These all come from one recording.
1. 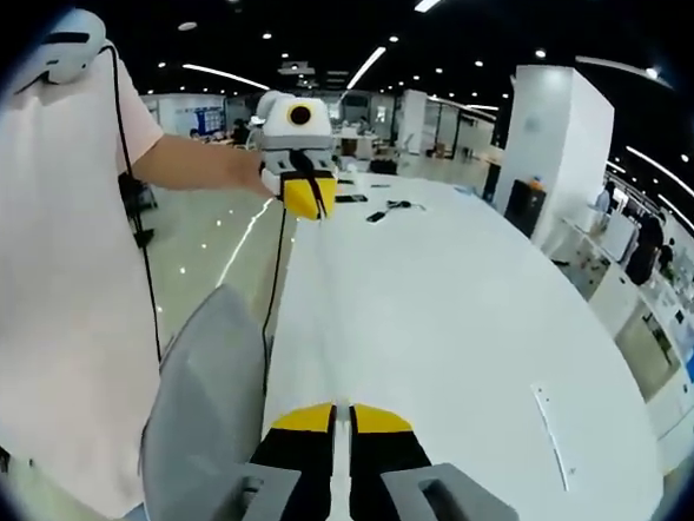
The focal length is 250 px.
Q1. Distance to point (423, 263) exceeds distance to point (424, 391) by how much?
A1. Approx. 36.8 centimeters.

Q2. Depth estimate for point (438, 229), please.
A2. Approx. 101.5 centimeters.

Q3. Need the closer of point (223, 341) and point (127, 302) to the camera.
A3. Point (127, 302).

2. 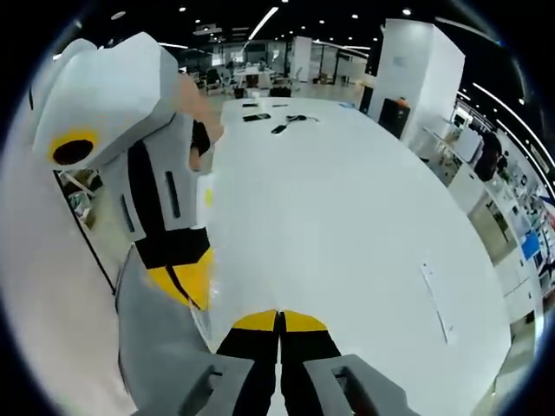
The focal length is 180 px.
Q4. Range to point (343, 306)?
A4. Approx. 35.4 centimeters.

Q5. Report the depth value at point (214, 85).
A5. Approx. 421.0 centimeters.

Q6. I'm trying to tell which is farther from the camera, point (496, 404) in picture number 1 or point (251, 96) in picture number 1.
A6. Point (251, 96) in picture number 1.

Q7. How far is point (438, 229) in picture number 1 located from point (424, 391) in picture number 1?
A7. Approx. 75.9 centimeters.

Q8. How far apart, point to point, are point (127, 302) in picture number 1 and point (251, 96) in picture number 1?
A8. Approx. 705.8 centimeters.

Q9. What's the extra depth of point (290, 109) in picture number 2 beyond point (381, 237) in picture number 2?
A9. Approx. 63.7 centimeters.

